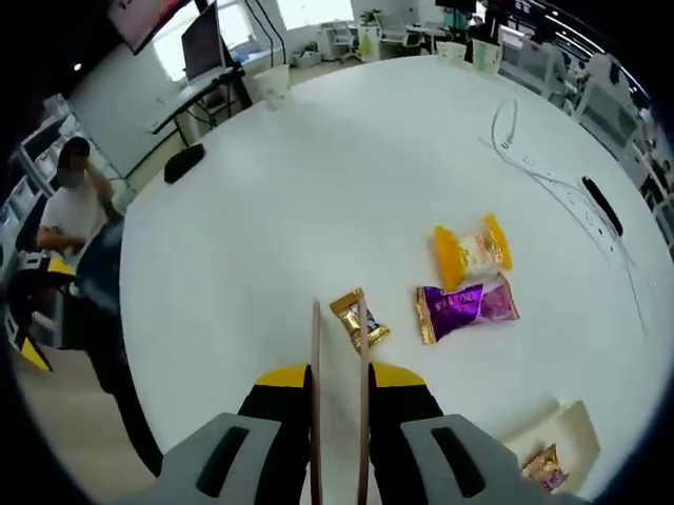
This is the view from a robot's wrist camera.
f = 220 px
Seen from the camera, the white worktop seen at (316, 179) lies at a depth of 0.236 meters.
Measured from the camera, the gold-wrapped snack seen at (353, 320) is 0.157 meters away.
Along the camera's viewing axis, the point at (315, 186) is 0.232 meters out.
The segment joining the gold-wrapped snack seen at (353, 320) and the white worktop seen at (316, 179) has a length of 0.160 meters.
